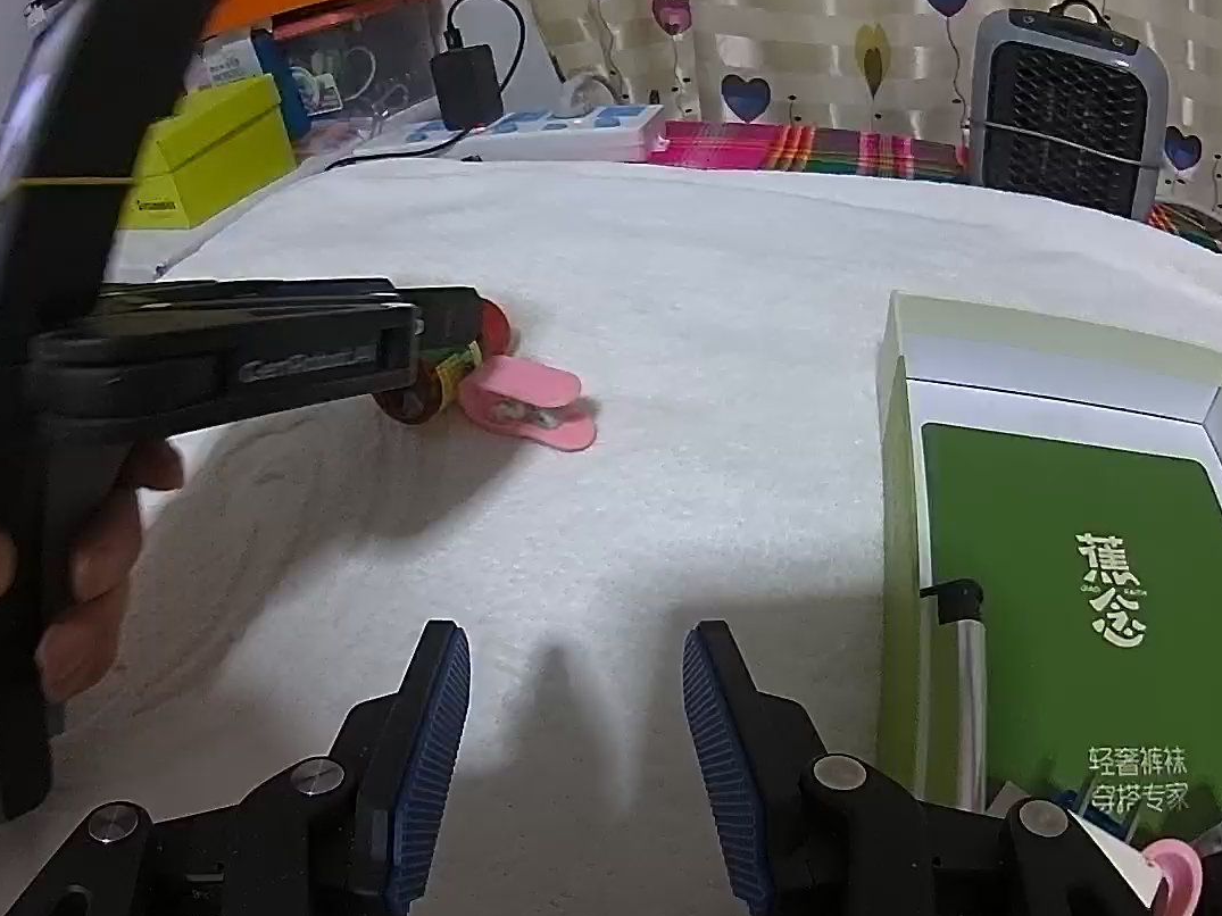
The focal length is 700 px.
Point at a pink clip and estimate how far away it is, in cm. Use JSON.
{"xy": [514, 398], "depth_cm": 22.5}
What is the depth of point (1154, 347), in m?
0.179
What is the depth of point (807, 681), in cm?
15.7
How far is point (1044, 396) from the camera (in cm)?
20.6
